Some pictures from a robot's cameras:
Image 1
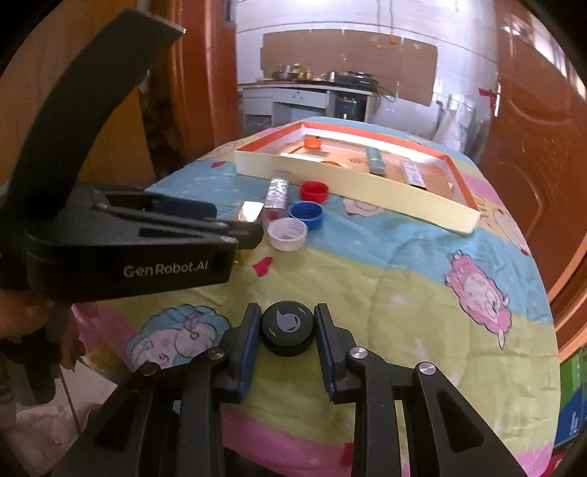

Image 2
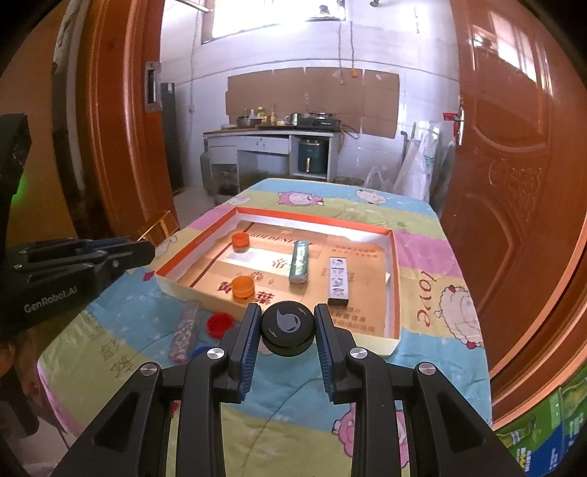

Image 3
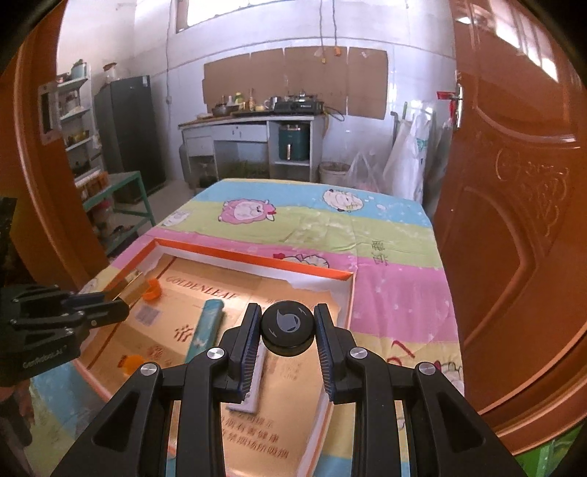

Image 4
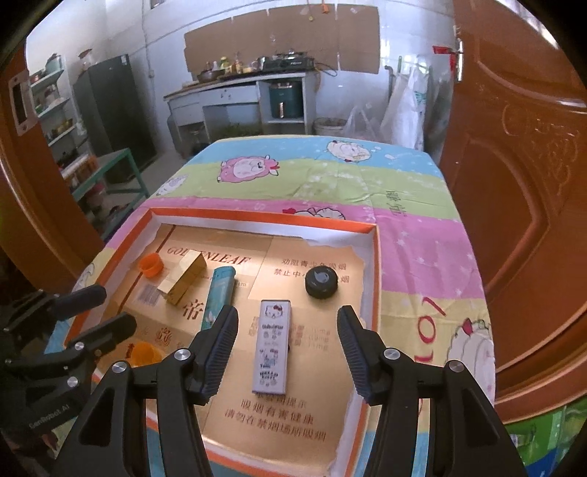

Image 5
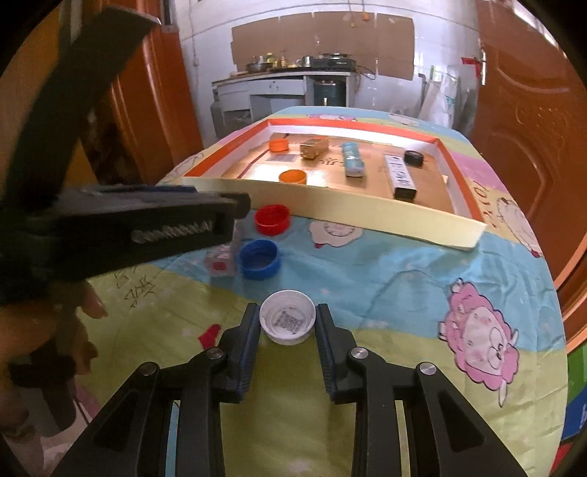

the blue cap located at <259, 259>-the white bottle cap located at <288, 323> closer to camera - The white bottle cap.
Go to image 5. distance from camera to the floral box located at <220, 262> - 6.1 inches.
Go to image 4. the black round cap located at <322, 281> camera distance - 7.7 inches.
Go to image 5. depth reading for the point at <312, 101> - 60.2 inches.
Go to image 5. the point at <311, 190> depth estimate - 7.0 inches.
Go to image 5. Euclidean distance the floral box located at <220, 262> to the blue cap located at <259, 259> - 1.1 inches.
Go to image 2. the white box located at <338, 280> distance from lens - 11.0 inches.
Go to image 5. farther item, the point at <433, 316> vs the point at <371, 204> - The point at <371, 204>.
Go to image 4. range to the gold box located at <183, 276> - 8.2 inches.
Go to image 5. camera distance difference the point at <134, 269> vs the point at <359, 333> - 2.0 inches.
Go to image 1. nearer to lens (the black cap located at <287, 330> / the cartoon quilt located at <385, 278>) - The black cap.
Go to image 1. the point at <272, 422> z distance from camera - 3.4 inches.
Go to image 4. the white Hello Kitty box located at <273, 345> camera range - 6.4 inches.
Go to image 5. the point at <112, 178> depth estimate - 9.1 inches.
